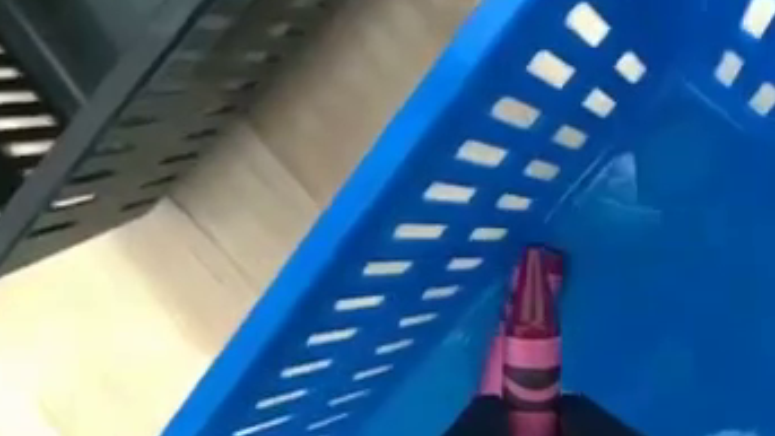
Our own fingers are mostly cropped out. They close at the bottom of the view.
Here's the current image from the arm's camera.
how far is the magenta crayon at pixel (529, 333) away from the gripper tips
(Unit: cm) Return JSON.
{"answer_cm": 1.6}
